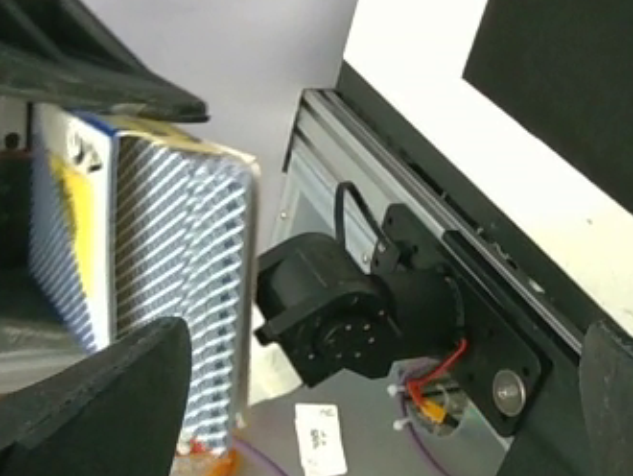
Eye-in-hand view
farther item, the point at (355, 200) vs the point at (164, 436): the point at (355, 200)
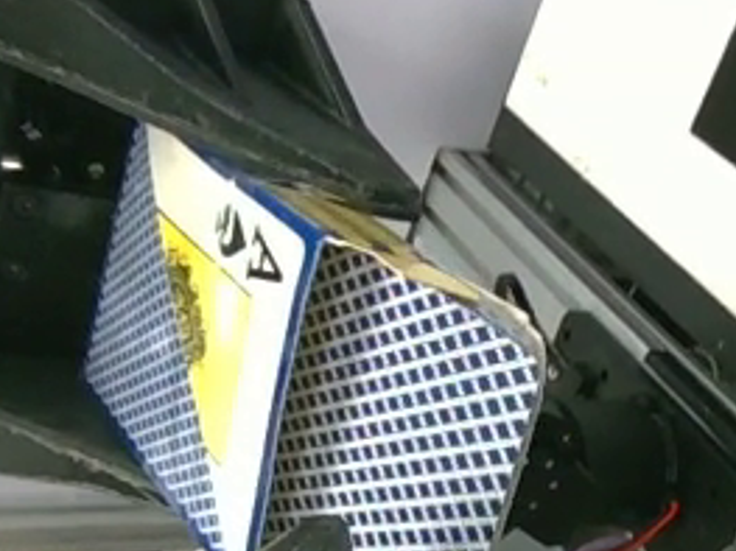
farther item, the point at (421, 102) vs the point at (194, 426): the point at (421, 102)
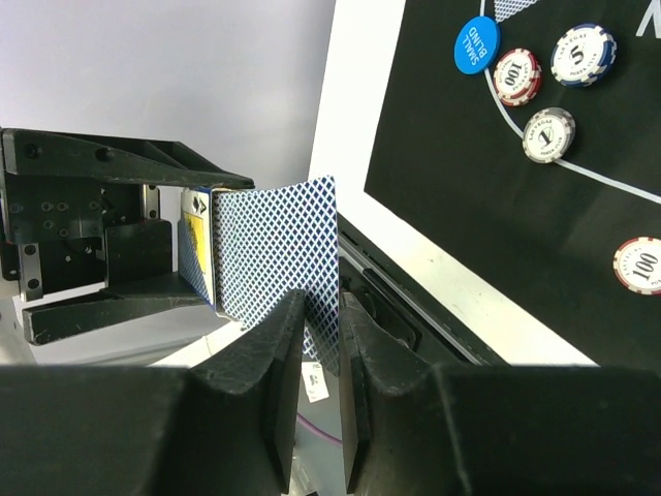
farther item, the point at (357, 210) vs the point at (65, 177): the point at (357, 210)
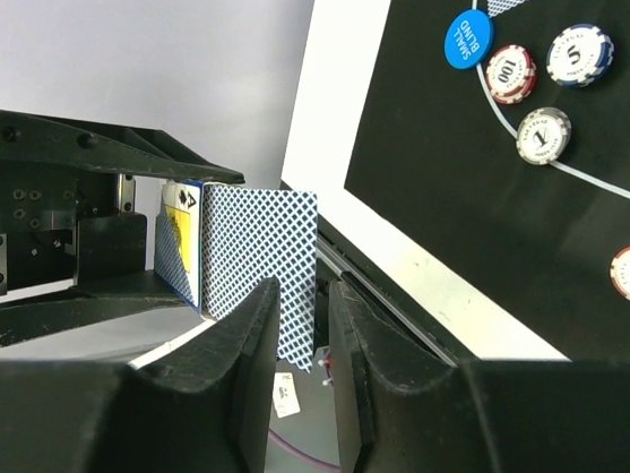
farther item, the point at (253, 135) vs the point at (370, 217): the point at (253, 135)
